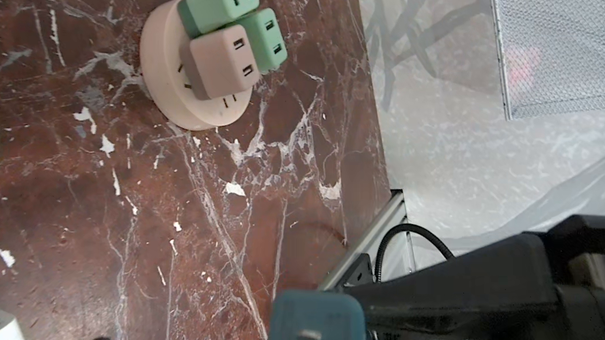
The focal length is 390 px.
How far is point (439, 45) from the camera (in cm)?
65.5
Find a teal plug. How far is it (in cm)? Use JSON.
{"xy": [262, 25], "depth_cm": 29.2}
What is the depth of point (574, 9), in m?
0.528
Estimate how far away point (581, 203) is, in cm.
59.3
